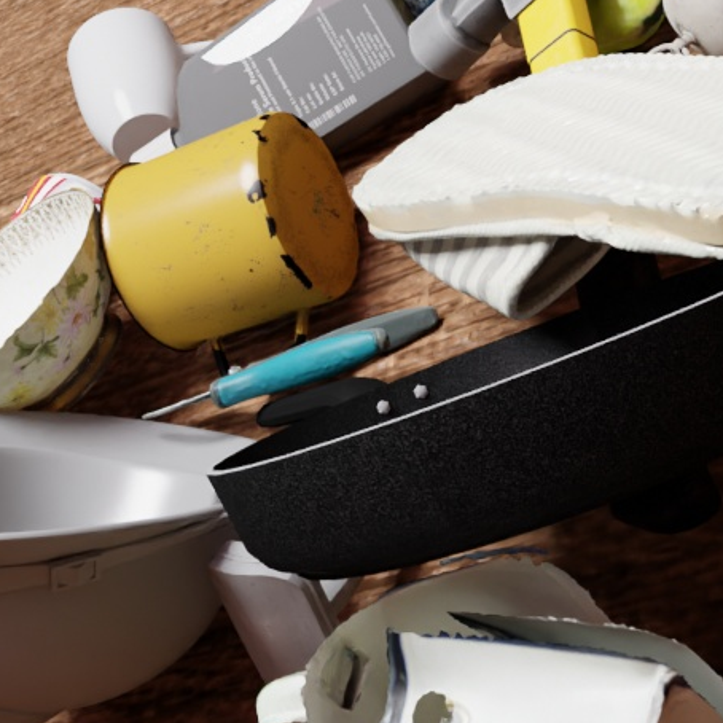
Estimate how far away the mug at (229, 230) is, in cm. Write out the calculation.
Edges: (113, 284), (351, 195)
True size: about 12.6 cm
Size in pixels = sqrt((351 - 113)^2 + (284 - 195)^2) = 254 px
Focal length: about 1460 px
Depth = focal length * true size / size in pixels = 1460 * 12.6 / 254 = 72.4 cm
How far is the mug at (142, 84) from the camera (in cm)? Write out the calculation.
Edges: (126, 7), (126, 163)
True size: about 9.8 cm
Size in pixels = 163 - 7 = 156 px
Depth = focal length * true size / size in pixels = 1460 * 9.8 / 156 = 91.7 cm
